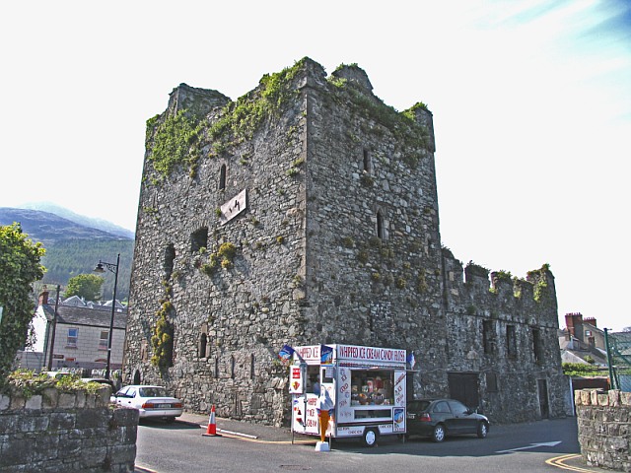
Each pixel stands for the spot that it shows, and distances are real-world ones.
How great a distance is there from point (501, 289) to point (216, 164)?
1351 centimetres

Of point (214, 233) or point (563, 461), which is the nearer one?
point (563, 461)

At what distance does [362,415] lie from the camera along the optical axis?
1274cm

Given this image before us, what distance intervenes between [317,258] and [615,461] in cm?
846

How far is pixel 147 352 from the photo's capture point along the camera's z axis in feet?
67.3

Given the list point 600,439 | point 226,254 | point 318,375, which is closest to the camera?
point 600,439

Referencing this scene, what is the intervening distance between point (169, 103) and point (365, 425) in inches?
658

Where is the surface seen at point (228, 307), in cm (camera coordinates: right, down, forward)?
(-291, 238, 1716)

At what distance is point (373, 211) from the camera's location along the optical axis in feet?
56.5

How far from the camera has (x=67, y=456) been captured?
7.24m

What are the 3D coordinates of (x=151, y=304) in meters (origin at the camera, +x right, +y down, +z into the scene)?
(-6.70, 2.76, 21.00)

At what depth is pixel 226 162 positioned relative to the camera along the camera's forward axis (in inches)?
749

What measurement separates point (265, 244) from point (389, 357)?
5194mm

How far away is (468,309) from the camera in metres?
20.5

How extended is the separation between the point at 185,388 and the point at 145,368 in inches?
124

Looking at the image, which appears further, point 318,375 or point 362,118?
point 362,118

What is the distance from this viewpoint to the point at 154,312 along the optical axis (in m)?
20.7

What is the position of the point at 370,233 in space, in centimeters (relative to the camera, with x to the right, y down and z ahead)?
(179, -11, 1684)

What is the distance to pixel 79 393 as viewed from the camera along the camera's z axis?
7.54 m

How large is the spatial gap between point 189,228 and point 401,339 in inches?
359

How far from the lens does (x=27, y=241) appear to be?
24.5 feet

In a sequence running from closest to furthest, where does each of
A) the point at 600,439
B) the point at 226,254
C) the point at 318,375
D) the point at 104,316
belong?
the point at 600,439, the point at 318,375, the point at 226,254, the point at 104,316

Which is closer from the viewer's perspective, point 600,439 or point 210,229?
point 600,439
